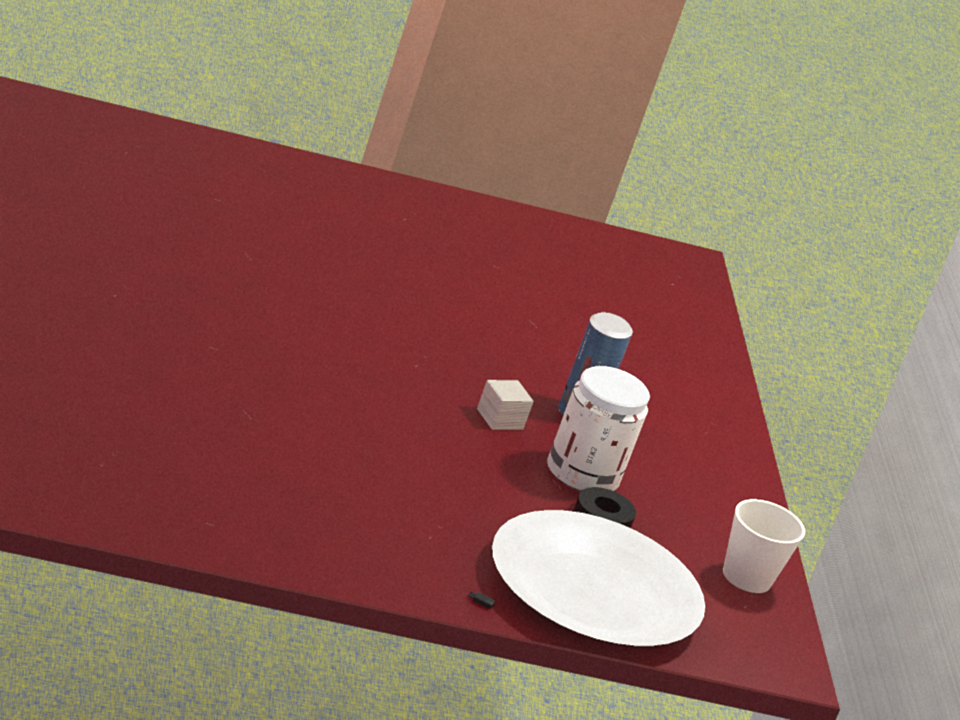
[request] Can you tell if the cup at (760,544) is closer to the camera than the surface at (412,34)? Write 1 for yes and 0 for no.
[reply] 1
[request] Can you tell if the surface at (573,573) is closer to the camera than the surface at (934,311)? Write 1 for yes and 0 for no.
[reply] 1
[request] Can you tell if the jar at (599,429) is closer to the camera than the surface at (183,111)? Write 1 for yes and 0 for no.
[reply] 1
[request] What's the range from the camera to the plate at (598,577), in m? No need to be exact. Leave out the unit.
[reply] 3.6
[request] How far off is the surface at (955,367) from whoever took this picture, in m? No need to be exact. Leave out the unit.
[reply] 4.3
